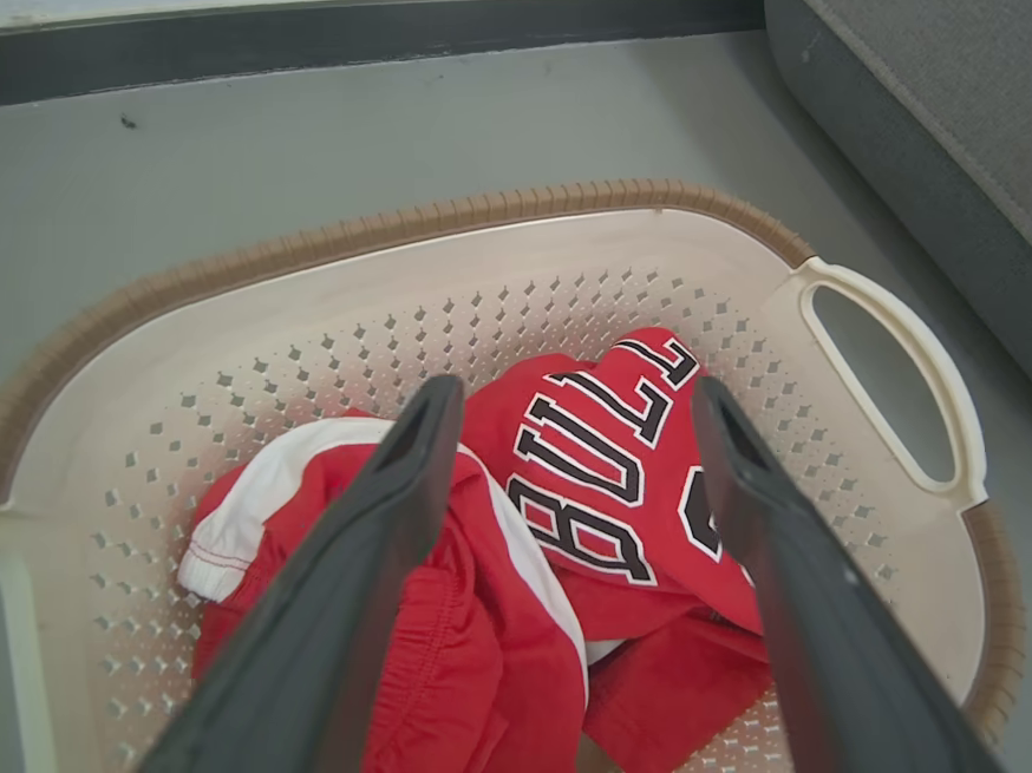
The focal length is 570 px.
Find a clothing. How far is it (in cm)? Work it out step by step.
Pixel: (576, 426)
Edge pixels: (560, 354), (719, 729)
Span in pixels = √((719 - 560)² + (729 - 354)²) = 407 px
Actual span ≈ 17.5 cm
Depth = focal length × actual span / span in pixels = 570 × 17.5 / 407 = 24.5 cm
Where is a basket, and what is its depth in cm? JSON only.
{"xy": [288, 332], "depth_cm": 20.2}
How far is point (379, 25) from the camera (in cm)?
41.2
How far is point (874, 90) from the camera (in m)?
0.404
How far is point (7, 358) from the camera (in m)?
0.272
